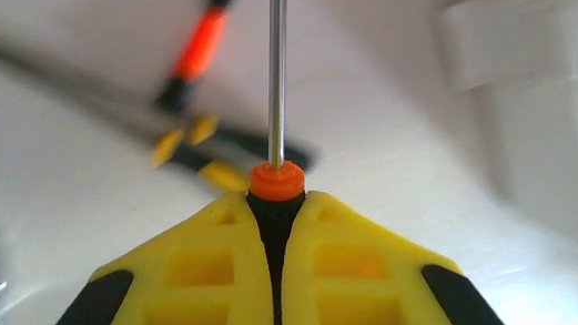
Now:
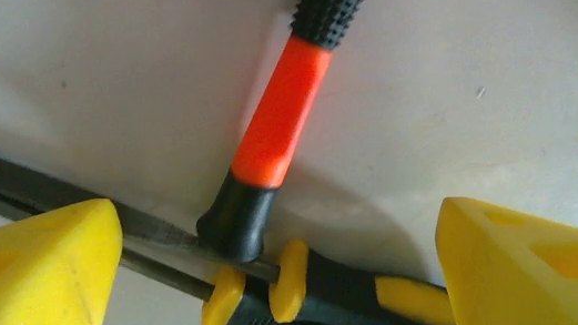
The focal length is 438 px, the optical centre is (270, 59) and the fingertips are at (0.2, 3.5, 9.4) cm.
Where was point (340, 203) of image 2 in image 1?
[229, 96]
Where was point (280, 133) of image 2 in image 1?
[200, 54]
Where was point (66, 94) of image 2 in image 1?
[88, 28]
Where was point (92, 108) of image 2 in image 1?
[102, 37]
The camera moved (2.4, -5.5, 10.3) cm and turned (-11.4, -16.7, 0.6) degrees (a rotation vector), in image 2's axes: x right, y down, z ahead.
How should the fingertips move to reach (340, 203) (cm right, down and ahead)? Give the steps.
Match in image 1: (229, 96)
Lens distortion: small
Corrected for the turn = (229, 96) rotated by (11.4, 16.7, -0.6) degrees = (358, 8)
Parallax in y = 8 - 203 = -195 px
Pixels from centre = 8 - 59 = -51 px
Depth = (focal length * move down - pixels from centre * move ahead) / parallax = (438 * (-5.5) - (-51) * 10.3) / (-195) = (-2409 - (-525.3)) / (-195) = -1883.7 / (-195) = 9.7 cm
Right of the camera = (x - centre x) * depth / focal length = (340 - 270) * 9.7 / 438 = 1.6 cm
Down from the camera = (y - centre y) * depth / focal length = (203 - 59) * 9.7 / 438 = 3.2 cm
From the fingertips = (right, down, depth) - fingertips = (1.6, 3.2, 9.7) - (0.2, 3.5, 9.4) = (1.4, -0.3, 0.3) cm
Would closing now pinch that exact spot? yes
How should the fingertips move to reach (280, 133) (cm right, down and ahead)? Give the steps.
Match in image 1: (200, 54)
Lens distortion: small
Corrected for the turn = (200, 54) rotated by (11.4, 16.7, -0.6) degrees = (328, -35)
Parallax in y = -35 - 133 = -168 px
Pixels from centre = -35 - 59 = -94 px
Depth = (focal length * move down - pixels from centre * move ahead) / parallax = (438 * (-5.5) - (-94) * 10.3) / (-168) = (-2409 - (-968.2)) / (-168) = -1440.8 / (-168) = 8.6 cm
Right of the camera = (x - centre x) * depth / focal length = (280 - 270) * 8.6 / 438 = 0.2 cm
Down from the camera = (y - centre y) * depth / focal length = (133 - 59) * 8.6 / 438 = 1.5 cm
From the fingertips = (right, down, depth) - fingertips = (0.2, 1.5, 8.6) - (0.2, 3.5, 9.4) = (0.0, -2.0, -0.8) cm
Would closing now pinch that exact spot? no
